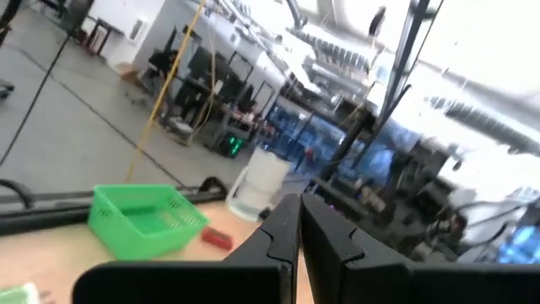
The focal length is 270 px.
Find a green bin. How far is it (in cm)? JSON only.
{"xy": [145, 220], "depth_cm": 45.3}
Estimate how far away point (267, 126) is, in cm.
462.0
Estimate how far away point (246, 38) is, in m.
4.413
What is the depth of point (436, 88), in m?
3.386
